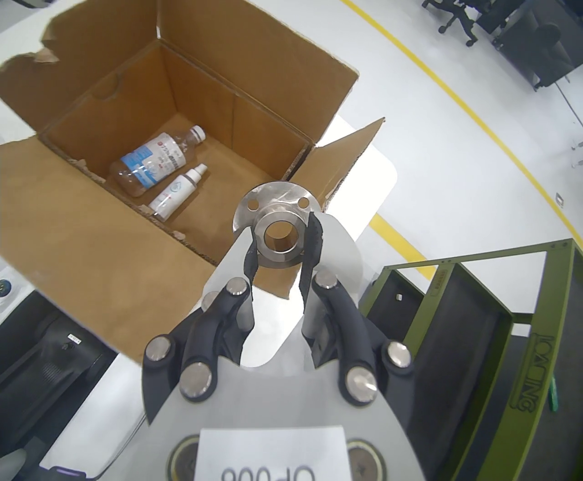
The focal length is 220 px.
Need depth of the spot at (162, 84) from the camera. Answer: 38.5 centimeters
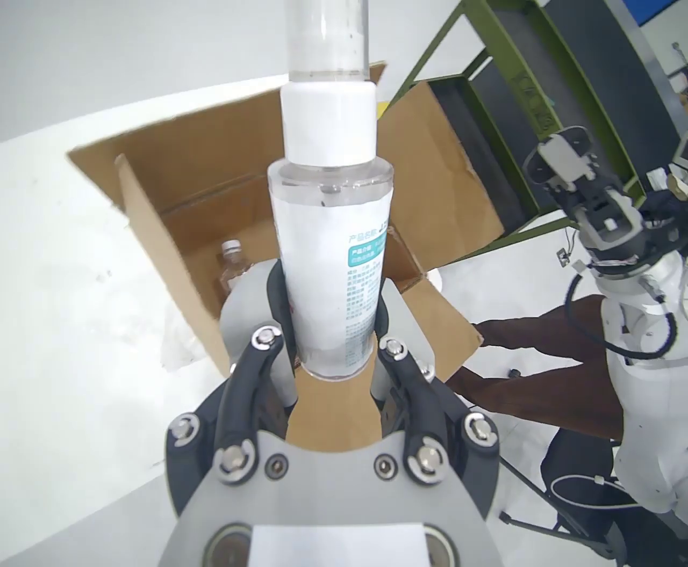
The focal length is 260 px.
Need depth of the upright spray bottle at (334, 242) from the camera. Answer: 8.1 centimeters
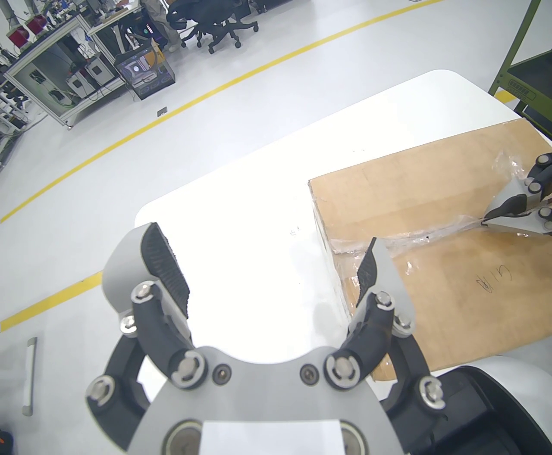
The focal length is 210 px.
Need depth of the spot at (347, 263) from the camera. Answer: 22.9 centimeters
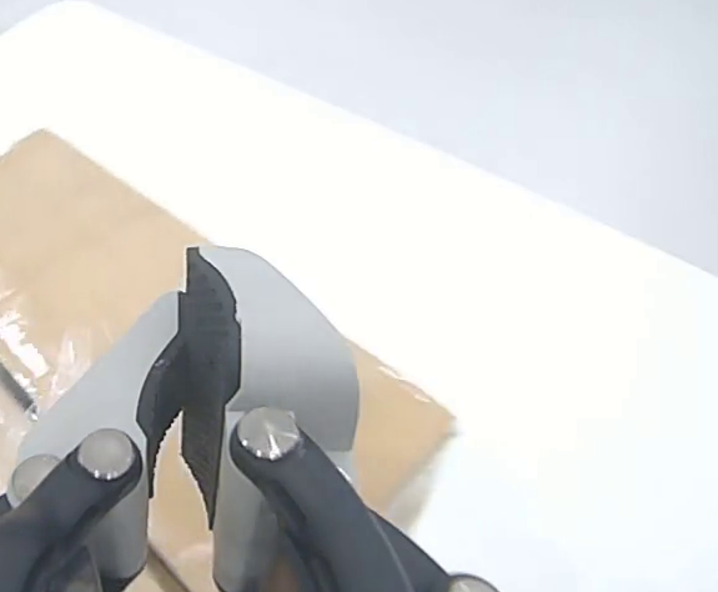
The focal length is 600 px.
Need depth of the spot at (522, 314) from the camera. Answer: 47.7 centimeters
